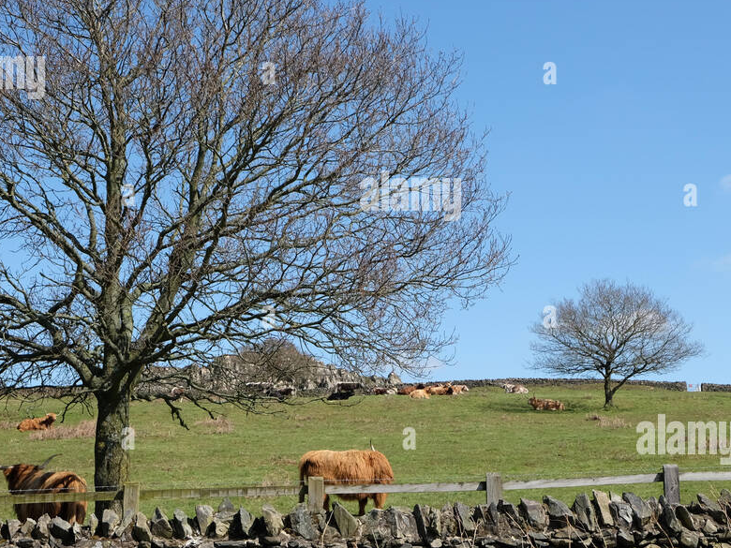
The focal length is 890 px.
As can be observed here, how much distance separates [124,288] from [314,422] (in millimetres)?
25508

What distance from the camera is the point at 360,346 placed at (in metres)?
16.6

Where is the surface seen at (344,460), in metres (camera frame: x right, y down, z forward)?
(-0.44, 3.95, 19.21)

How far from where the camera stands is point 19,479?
17500 mm

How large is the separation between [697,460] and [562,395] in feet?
79.8

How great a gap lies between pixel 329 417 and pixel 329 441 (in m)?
8.47

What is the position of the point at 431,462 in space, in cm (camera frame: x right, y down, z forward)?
(219, 621, 2970)

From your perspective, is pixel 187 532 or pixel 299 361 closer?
pixel 187 532

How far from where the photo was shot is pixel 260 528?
32.1ft

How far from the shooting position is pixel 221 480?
2598 centimetres

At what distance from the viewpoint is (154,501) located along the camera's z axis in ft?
72.1

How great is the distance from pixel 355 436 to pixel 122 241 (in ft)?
71.9

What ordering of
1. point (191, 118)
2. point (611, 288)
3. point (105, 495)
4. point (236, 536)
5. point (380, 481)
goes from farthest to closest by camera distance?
1. point (611, 288)
2. point (380, 481)
3. point (191, 118)
4. point (105, 495)
5. point (236, 536)

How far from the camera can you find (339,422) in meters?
41.1

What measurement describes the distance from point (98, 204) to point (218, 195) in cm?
286

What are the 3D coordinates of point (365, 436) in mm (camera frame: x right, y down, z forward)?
(1, 6441, 35725)

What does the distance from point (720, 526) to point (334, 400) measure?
3827 centimetres

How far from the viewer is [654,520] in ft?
32.5

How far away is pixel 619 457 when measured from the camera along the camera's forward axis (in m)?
31.1

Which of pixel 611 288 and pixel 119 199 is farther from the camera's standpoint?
pixel 611 288

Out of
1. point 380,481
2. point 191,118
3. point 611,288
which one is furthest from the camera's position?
point 611,288

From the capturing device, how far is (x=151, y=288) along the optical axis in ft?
53.3

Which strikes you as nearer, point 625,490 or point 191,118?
point 191,118
